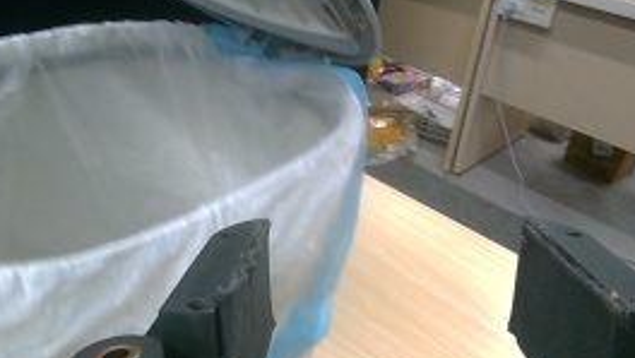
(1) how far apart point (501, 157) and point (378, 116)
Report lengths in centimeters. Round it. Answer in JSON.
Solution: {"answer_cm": 51}
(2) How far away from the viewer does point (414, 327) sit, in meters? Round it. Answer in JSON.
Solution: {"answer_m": 0.44}
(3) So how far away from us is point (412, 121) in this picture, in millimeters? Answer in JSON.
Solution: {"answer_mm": 2112}
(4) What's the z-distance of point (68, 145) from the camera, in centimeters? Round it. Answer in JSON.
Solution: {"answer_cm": 31}
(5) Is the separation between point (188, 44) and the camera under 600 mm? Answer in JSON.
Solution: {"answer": true}
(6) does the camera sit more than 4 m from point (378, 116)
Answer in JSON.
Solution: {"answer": false}
